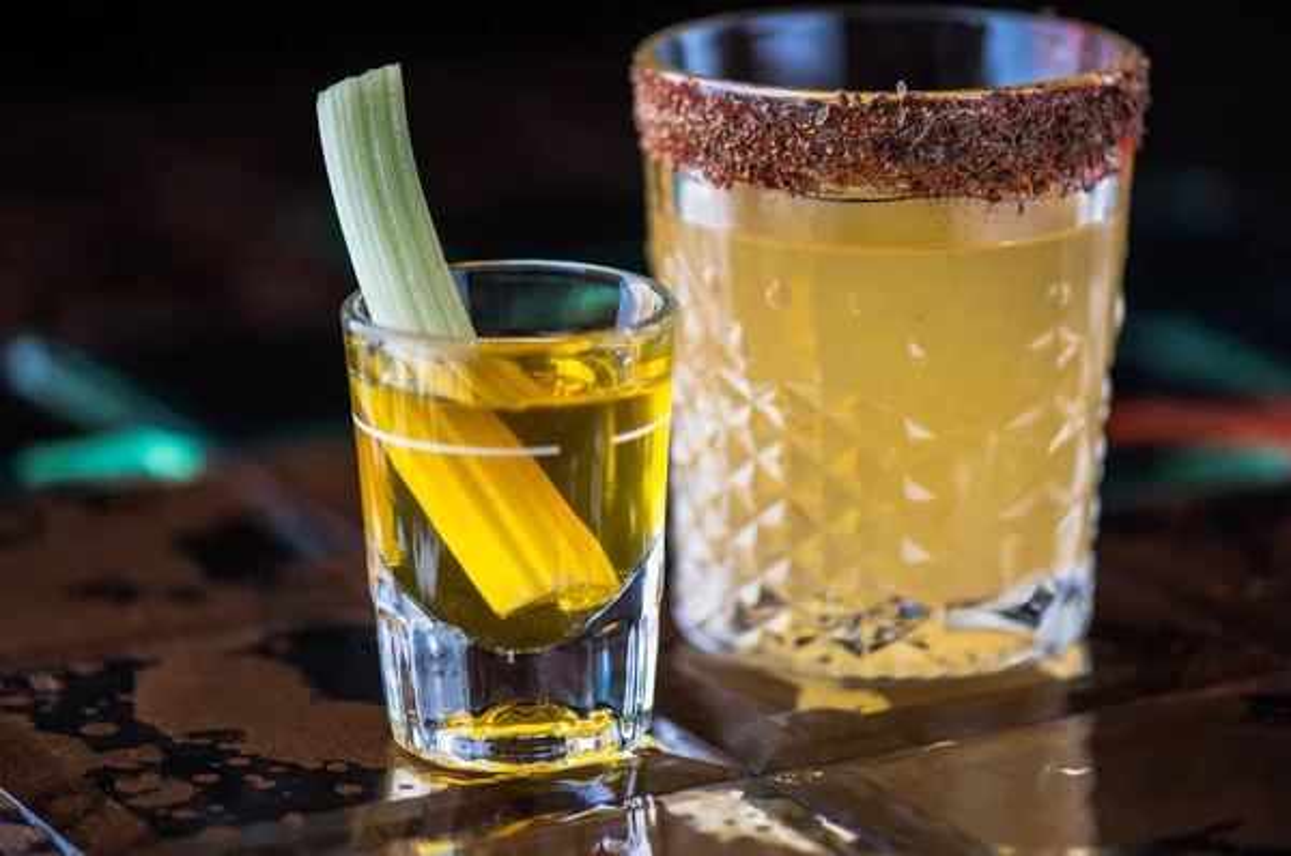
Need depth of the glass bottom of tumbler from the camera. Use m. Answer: Roughly 0.537 meters.
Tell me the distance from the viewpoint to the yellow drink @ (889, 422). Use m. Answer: Roughly 0.526 meters.
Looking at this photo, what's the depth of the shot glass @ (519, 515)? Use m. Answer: Roughly 0.487 meters.
